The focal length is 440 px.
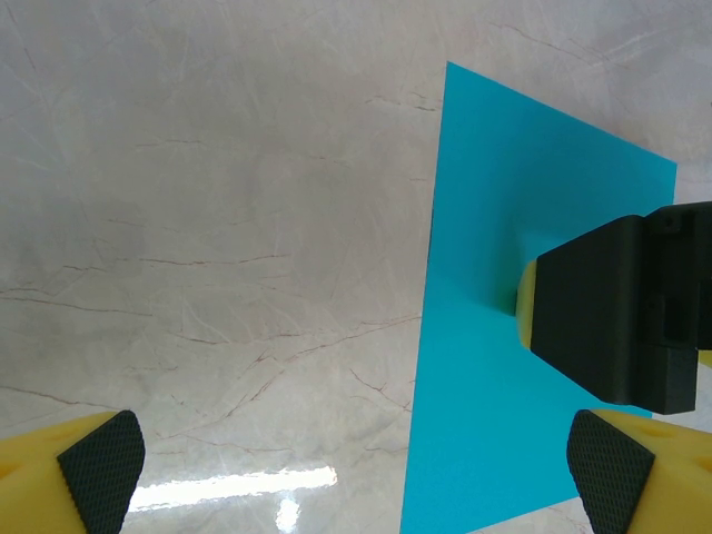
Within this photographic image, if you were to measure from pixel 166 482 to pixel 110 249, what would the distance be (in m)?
0.068

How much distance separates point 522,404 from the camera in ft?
0.676

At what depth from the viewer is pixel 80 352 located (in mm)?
113

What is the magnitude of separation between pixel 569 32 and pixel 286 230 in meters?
0.177

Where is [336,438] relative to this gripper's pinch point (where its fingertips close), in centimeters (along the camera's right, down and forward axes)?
(-0.5, 2.5, 6.1)

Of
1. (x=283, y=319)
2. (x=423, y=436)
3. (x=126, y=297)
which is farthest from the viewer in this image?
(x=423, y=436)

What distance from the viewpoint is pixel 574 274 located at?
0.500ft

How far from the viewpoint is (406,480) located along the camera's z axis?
6.76 inches

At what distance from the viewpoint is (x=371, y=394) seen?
161 mm

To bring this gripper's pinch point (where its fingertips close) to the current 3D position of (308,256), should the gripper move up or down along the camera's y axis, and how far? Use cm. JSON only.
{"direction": "up", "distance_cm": 3.9}

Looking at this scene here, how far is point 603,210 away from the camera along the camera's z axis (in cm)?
23.3

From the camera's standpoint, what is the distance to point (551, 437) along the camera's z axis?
0.219 metres

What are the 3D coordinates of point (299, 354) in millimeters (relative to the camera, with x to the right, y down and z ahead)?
(-17, 29, 145)

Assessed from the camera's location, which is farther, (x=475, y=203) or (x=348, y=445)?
(x=475, y=203)

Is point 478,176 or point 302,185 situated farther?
point 478,176

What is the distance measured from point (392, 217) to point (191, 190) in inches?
2.81

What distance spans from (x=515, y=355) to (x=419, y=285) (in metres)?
0.068

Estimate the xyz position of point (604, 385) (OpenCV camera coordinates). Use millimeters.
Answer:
(82, 38, 139)

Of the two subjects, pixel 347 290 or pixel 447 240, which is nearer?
pixel 347 290

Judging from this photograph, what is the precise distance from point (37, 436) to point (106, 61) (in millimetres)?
91

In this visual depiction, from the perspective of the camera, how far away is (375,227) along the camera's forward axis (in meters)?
0.158

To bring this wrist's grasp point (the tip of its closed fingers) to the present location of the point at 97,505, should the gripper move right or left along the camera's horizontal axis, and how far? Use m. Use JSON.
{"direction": "left", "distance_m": 0.047}

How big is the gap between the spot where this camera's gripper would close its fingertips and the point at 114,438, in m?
0.047

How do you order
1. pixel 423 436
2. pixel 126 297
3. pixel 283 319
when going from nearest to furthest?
pixel 126 297 < pixel 283 319 < pixel 423 436

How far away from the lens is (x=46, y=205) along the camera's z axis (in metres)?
0.108

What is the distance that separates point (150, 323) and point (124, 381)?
0.017m

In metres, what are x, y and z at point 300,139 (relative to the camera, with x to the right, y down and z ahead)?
(-0.016, -0.042, 0.142)
